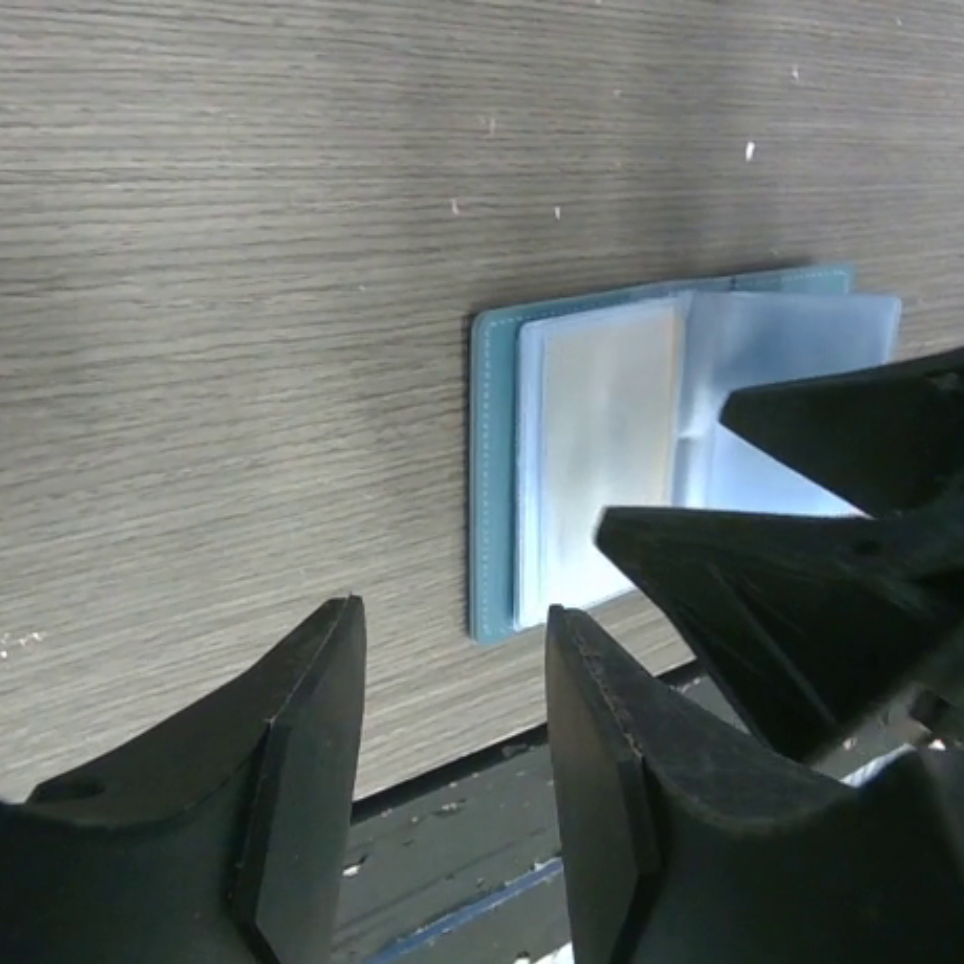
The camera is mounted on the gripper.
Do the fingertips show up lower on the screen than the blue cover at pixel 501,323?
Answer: Yes.
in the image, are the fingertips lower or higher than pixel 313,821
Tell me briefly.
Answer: In the image, the fingertips appear higher than pixel 313,821.
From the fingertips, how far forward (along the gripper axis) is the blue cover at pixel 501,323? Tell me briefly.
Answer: 0.115 m along the approach axis.
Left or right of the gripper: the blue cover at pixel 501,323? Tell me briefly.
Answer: My answer: right.
